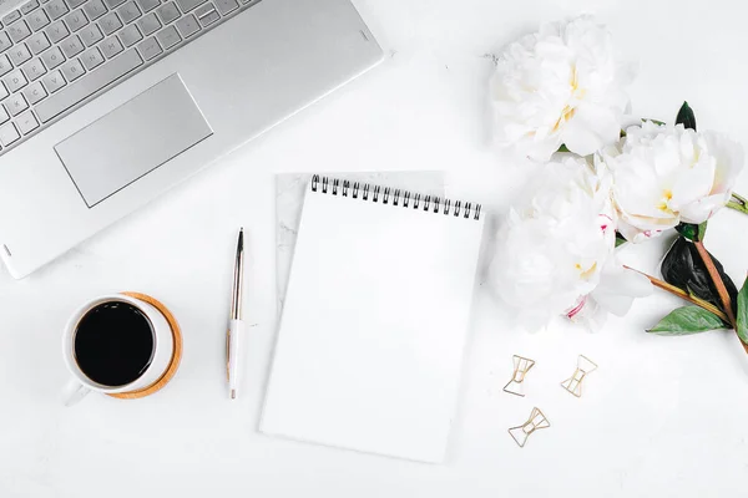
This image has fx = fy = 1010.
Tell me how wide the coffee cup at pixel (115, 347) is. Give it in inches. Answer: The coffee cup at pixel (115, 347): about 3.3 inches.
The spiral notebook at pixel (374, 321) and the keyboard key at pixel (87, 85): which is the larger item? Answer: In real life, the spiral notebook.
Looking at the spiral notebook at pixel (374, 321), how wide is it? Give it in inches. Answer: 5.8 inches, roughly.
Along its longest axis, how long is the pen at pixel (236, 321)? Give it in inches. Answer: Estimated 5.4 inches.
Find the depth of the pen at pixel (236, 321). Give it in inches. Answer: Close to 31.6 inches.
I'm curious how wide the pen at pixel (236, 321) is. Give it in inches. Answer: Probably around 0.5 inches.
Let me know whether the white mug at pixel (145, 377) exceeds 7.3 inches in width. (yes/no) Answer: No.
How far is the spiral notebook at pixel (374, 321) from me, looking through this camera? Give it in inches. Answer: 31.9 inches or so.
